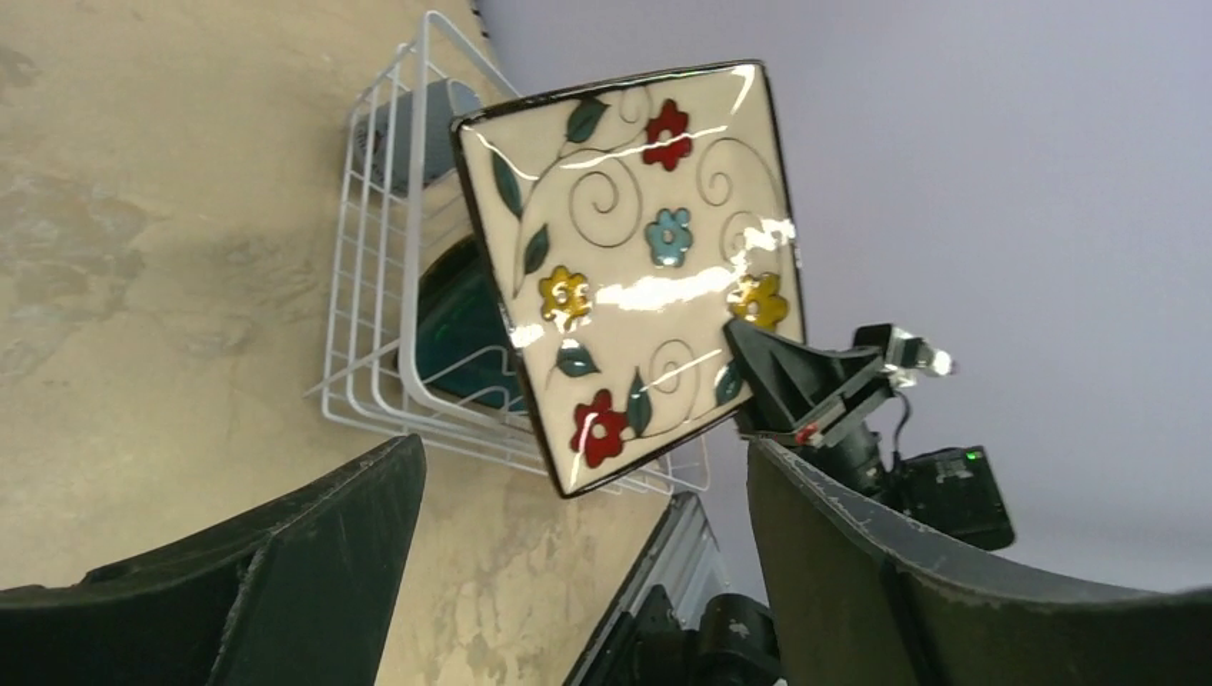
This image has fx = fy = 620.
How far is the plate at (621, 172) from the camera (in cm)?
36.3
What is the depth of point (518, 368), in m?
0.31
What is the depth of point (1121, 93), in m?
0.60
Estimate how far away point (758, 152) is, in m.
0.39
